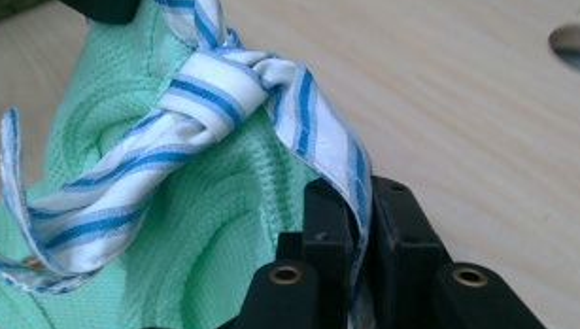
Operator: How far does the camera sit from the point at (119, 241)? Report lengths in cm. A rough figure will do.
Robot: 9cm
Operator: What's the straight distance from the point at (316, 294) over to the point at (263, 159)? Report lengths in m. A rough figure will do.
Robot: 0.04m
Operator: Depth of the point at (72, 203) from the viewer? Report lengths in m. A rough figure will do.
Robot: 0.09m
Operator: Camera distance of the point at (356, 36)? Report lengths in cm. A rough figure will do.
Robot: 26cm
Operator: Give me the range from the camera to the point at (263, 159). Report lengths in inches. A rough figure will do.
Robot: 4in
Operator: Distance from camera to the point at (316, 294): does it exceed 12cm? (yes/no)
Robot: no
